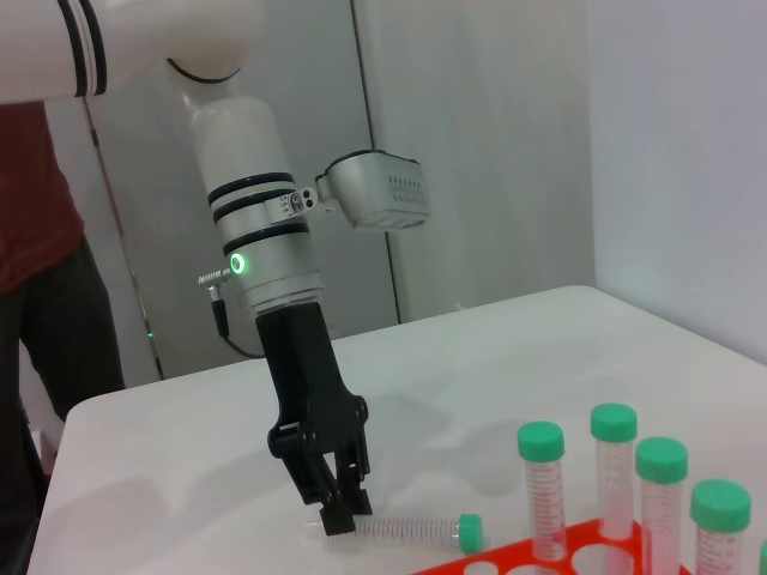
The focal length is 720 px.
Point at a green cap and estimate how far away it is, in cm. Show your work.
Location: (662, 455)
Edges: (661, 437), (661, 483)
Size in the image = 483 - 437 = 46 px
Real size: about 2.1 cm
Depth = focal length * real size / size in the image = 720 * 2.1 / 46 = 32.9 cm
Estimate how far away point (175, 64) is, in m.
0.448
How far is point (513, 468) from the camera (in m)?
0.550
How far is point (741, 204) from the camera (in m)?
0.659
